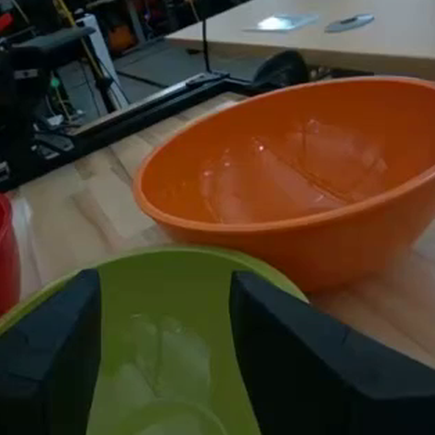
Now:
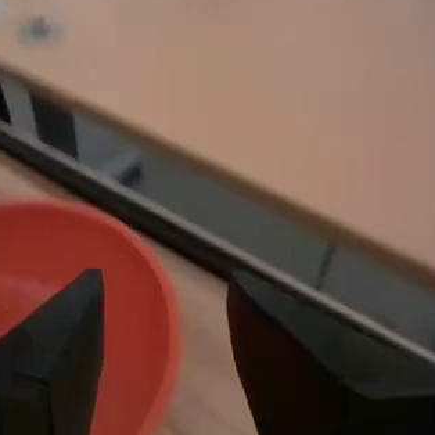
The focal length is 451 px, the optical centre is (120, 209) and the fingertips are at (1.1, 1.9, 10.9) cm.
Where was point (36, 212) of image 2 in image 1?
[321, 88]
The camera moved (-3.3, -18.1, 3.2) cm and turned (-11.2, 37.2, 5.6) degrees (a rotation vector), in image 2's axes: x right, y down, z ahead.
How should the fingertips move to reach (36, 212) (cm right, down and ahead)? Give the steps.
Same point in image 1: (321, 88)
Lens distortion: small
Corrected for the turn = (321, 88) rotated by (11.2, -37.2, -5.6) degrees = (-1, -10)
Disparity in y = -10 - 212 = -222 px
Pixels from centre = -10 - 209 = -219 px
Depth = (focal length * move down - pixels from centre * move ahead) / disparity = (451 * (-18.1) - (-219) * 3.2) / (-222) = (-8163.1 - (-700.8)) / (-222) = -7462.3 / (-222) = 33.6 cm
Right of the camera = (x - centre x) * depth / focal length = (36 - 120) * 33.6 / 451 = -6.3 cm
Down from the camera = (y - centre y) * depth / focal length = (212 - 209) * 33.6 / 451 = 0.2 cm
Offset = (right, down, depth) - fingertips = (-6.3, 0.2, 33.6) - (1.1, 1.9, 10.9) = (-7.4, -1.7, 22.7) cm
Would closing now pinch that exact spot? no
